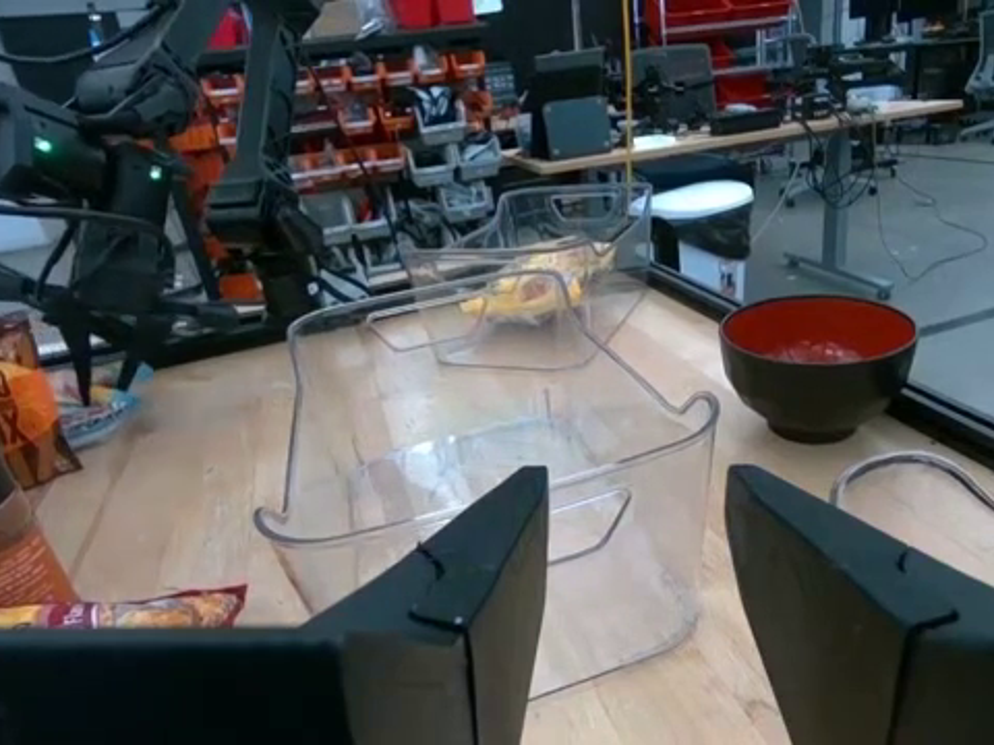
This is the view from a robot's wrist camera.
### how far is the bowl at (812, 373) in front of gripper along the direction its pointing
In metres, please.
0.249m.

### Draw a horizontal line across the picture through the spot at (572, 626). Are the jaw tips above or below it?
Above.

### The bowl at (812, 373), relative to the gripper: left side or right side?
Right.

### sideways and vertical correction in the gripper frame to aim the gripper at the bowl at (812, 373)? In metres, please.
0.121m right and 0.073m down.

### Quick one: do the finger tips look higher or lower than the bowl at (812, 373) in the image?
Lower.

